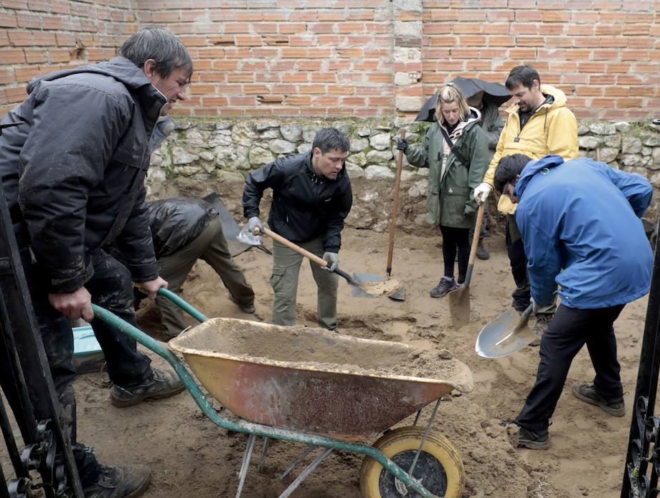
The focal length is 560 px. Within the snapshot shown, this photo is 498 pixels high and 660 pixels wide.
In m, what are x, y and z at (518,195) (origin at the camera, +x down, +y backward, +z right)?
(-0.31, -3.15, 1.07)

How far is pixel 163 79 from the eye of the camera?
248cm

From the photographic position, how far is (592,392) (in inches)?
140

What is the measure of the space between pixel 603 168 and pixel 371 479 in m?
2.16

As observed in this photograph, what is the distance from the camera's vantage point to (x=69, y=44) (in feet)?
16.9

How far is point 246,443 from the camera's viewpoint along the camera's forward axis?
10.3 feet

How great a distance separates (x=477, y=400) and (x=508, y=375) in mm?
423

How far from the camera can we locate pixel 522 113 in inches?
175

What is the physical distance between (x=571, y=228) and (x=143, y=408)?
2.64 meters

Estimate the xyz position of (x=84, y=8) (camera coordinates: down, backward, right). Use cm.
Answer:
(-235, -536, -240)

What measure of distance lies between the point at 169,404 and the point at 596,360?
2603mm

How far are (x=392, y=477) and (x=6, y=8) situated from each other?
14.6 feet

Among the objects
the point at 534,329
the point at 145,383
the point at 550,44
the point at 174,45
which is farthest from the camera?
the point at 550,44

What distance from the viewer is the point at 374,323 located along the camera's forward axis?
4.73 meters

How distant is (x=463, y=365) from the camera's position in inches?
93.9

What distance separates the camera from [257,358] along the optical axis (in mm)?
2154

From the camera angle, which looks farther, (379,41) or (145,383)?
(379,41)

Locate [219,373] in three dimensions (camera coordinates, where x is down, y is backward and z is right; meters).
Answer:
(0.50, -2.25, -0.44)

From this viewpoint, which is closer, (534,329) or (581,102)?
(534,329)

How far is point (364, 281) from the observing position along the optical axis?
4.89 m

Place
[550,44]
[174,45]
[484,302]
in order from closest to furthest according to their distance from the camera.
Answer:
[174,45] < [484,302] < [550,44]

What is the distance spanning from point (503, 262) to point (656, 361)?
168 inches
